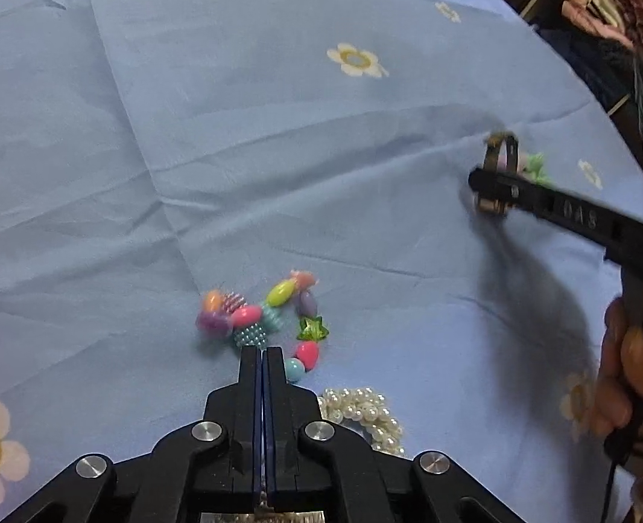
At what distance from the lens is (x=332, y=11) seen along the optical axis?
30.2 centimetres

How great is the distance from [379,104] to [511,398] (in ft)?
0.699

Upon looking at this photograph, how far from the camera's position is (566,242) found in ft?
0.910

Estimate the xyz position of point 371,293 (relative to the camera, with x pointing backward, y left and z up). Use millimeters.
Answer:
(-182, -25, -16)

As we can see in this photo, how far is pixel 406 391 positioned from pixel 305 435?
10.2cm

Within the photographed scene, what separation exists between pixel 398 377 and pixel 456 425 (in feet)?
0.141

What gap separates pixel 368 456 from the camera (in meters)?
0.071

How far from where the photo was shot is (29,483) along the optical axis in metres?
0.089

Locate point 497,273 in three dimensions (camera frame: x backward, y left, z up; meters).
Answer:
(-0.224, -0.115, -0.008)

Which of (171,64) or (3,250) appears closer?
(3,250)

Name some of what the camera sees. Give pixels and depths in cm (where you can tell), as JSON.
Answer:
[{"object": "pearl bracelet", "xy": [364, 418]}, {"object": "blue bedsheet", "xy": [215, 119], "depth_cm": 19.1}, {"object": "multicoloured bead bracelet", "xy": [269, 315]}]

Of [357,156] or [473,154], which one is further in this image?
[473,154]

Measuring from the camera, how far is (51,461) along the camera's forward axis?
9.7 cm

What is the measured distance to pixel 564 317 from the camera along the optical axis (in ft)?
0.760

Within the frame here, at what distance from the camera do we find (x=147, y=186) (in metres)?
0.160

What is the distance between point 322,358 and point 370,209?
88mm

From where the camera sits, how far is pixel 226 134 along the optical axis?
0.190 metres

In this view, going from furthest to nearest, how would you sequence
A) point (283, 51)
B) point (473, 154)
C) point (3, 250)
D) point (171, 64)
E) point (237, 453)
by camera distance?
point (473, 154), point (283, 51), point (171, 64), point (3, 250), point (237, 453)
